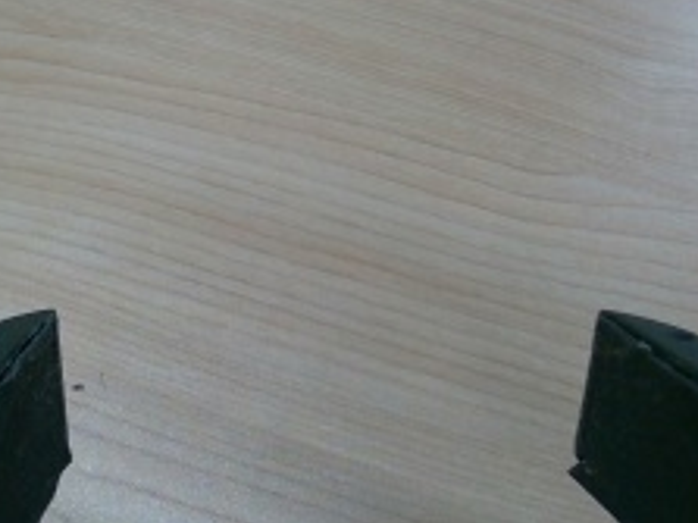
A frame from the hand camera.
which one closer to camera, the bare table at column 305, row 129 or the spot at pixel column 486, row 311? Answer: the spot at pixel column 486, row 311
By how much does the camera's distance to the spot at pixel column 179, row 239 exceed its distance to the spot at pixel column 189, row 383? Answer: 2.4 cm
Figure out whether the spot at pixel column 251, row 461 or the spot at pixel column 649, row 64 is nearer the camera. Answer: the spot at pixel column 251, row 461
Is it more than 10 cm from the camera to the spot at pixel column 568, row 468? (Y/N) Answer: Y
